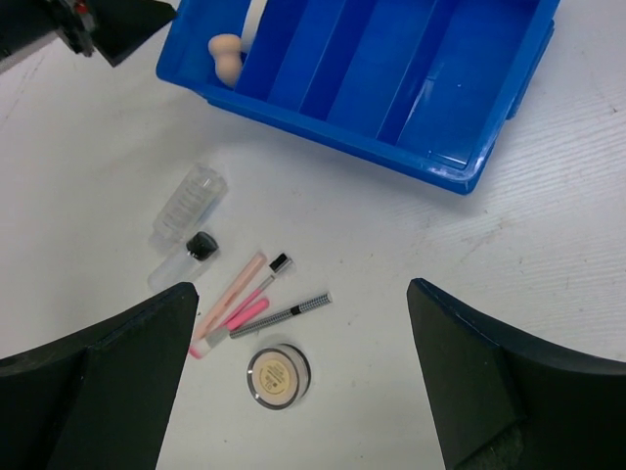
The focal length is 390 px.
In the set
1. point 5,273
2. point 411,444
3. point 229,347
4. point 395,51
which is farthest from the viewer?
point 5,273

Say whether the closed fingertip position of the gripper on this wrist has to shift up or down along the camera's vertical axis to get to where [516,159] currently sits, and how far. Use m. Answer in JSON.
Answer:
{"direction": "up", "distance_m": 0.089}

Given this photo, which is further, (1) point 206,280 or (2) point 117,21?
(1) point 206,280

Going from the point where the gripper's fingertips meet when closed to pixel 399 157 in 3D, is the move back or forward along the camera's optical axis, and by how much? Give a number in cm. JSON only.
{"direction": "forward", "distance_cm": 14.9}

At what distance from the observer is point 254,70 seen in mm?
403

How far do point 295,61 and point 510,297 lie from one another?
32.7cm

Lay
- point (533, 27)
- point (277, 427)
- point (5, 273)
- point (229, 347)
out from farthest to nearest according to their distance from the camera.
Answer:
point (5, 273)
point (229, 347)
point (277, 427)
point (533, 27)

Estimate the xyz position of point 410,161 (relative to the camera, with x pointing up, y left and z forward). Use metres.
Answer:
(0.059, -0.073, 0.295)

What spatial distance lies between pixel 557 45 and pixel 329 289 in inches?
12.00

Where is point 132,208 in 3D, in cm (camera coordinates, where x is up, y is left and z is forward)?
(4.0, 24.6, 52.0)

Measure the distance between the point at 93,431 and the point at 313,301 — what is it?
32.4 centimetres

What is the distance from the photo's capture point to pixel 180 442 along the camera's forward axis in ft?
1.51

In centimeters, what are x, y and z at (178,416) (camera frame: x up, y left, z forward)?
(-21.7, 16.5, 46.5)

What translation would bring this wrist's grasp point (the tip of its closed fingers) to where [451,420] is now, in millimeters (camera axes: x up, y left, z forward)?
(-30, -42, -46)

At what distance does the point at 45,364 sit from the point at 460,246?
33.8cm

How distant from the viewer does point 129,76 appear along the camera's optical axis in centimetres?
54.1

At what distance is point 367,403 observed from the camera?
37.7 cm

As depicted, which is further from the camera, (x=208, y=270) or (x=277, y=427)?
(x=208, y=270)

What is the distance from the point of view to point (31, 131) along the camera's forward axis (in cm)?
62.1

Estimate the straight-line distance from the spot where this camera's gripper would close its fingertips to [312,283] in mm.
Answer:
262

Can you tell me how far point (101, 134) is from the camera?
1.819 feet

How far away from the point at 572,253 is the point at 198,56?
1.395 ft

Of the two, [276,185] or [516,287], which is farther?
[276,185]

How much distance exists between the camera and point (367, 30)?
39.9 cm

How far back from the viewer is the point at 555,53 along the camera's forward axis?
1.102ft

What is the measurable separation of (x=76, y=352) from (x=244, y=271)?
35.6 centimetres

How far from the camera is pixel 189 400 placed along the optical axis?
1.512ft
